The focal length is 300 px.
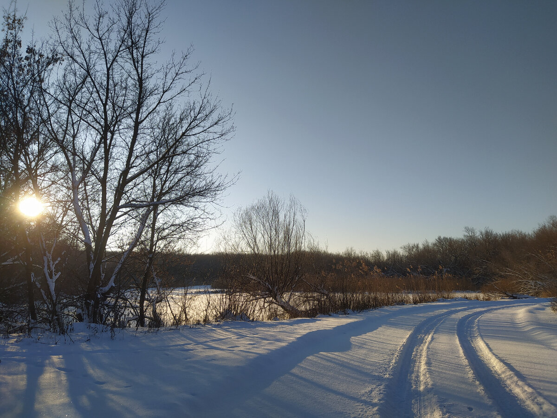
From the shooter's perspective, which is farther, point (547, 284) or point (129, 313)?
point (547, 284)

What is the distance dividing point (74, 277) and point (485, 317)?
14.0 metres

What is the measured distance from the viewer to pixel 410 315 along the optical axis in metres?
11.0

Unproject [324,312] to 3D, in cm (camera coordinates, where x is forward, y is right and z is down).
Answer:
(1199, 184, 415)

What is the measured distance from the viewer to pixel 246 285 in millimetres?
13078

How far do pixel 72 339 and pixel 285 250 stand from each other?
9.58 m

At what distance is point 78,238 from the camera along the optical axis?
8.21m

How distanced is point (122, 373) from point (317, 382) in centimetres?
235

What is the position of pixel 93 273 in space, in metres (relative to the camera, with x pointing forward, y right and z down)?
(7.80, -4.83, 1.70)

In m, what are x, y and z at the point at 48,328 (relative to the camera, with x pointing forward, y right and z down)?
(6.11, -4.72, 2.45)

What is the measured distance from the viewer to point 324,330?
6793 mm

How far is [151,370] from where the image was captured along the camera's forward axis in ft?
12.1

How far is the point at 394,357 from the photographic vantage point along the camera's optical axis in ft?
15.8

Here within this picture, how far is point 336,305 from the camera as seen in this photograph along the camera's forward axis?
41.6ft

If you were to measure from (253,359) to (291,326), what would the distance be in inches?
151

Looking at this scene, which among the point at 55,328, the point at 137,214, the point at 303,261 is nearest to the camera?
the point at 55,328

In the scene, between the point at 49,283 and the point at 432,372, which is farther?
the point at 49,283

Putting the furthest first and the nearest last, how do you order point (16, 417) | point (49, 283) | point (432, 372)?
point (49, 283) → point (432, 372) → point (16, 417)

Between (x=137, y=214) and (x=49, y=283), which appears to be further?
(x=137, y=214)

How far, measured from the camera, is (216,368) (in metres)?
3.80

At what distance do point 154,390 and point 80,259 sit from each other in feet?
34.5

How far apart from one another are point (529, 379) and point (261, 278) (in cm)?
1068

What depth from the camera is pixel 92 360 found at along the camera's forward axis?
156 inches
